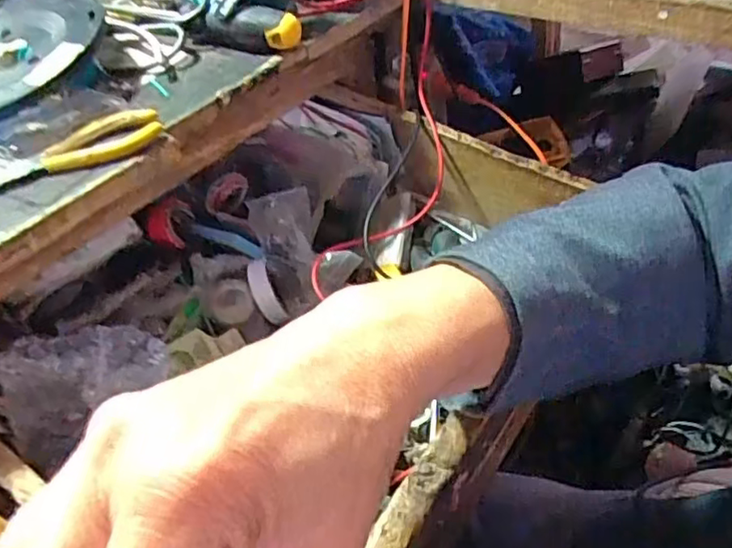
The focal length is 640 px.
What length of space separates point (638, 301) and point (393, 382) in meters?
0.14

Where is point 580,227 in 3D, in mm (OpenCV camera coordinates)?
(100, -22, 289)

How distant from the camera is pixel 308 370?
0.20 metres

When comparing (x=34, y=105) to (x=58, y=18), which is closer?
(x=34, y=105)

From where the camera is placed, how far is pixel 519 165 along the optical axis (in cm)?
50.1

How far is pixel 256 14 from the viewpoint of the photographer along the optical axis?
45.4cm

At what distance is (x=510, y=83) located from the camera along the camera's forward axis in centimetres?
95.1

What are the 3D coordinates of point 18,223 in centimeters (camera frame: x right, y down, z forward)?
(-18.3, -2.7, 34.8)

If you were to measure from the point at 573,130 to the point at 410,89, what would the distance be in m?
0.35

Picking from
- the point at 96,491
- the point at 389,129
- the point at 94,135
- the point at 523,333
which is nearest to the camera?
the point at 96,491

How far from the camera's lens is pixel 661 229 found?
0.29m

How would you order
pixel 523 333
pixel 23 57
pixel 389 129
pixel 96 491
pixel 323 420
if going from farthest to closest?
pixel 389 129 → pixel 23 57 → pixel 523 333 → pixel 323 420 → pixel 96 491

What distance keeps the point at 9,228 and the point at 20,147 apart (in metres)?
0.07

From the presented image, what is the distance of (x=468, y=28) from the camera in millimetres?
828

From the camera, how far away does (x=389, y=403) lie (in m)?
0.21

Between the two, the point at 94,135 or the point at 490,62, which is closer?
the point at 94,135

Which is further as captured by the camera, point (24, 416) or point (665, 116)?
point (665, 116)

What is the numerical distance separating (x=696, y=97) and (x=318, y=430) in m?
0.80

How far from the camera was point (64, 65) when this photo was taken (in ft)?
1.34

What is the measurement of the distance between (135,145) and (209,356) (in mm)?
169

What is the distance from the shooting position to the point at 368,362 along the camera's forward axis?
0.21 meters

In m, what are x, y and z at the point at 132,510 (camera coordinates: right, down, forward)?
(-0.055, 0.056, 0.158)

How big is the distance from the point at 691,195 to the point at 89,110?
35.7 centimetres
